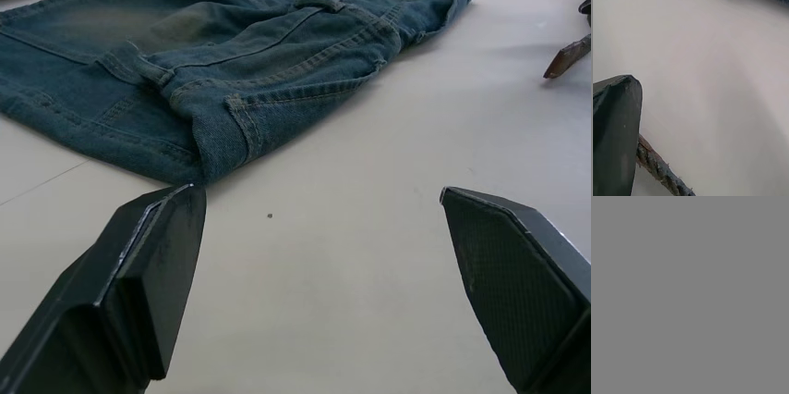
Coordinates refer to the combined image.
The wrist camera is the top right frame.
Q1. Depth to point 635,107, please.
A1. About 0.097 m.

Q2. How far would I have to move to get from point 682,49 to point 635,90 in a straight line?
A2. Roughly 0.079 m.

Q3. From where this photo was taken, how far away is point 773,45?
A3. Its depth is about 0.169 m.

